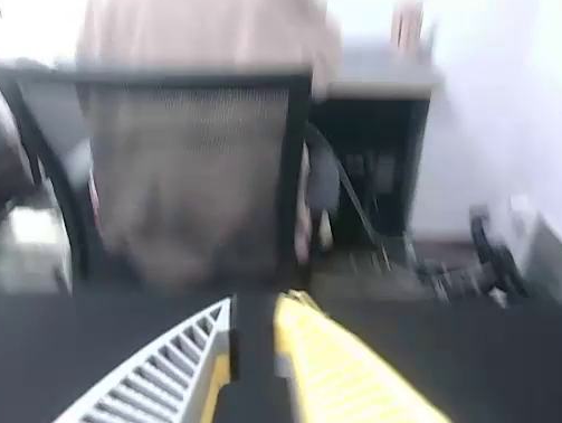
Is the camera more than 4 meters away from the dark cabinet @ (373, 170)?
no

How do the point at (444, 52) and the point at (558, 80) compare, which is closer to the camera?
the point at (558, 80)

What's nearer the camera in this picture, the point at (446, 163) or the white wall @ (553, 92)?
the white wall @ (553, 92)

Work out how far the point at (455, 394) is from the camera's viewpoint. Use metres.
approximately 0.49 meters

